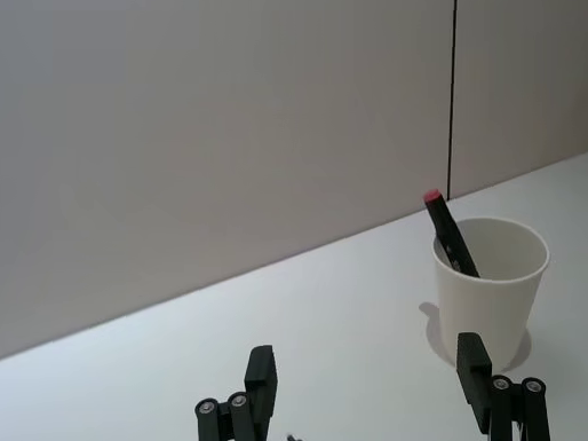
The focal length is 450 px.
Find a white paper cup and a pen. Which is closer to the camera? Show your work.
White paper cup: at (491, 304), depth ≈ 32.0 cm
Pen: at (451, 239), depth ≈ 35.4 cm
Comparison: 32.0 < 35.4
Answer: white paper cup
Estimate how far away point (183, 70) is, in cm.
40.2
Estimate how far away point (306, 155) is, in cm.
50.0
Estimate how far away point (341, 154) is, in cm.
52.1
